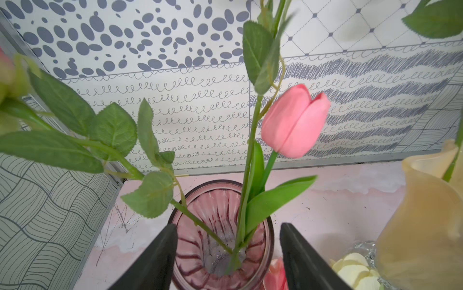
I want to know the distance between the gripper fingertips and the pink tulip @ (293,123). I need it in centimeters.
7.1
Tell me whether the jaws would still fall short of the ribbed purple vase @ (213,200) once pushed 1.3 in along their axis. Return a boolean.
true
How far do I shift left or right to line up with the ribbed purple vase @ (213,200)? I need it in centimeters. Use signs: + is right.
-1.7
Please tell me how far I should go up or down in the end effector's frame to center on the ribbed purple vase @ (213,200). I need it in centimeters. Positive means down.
5.1
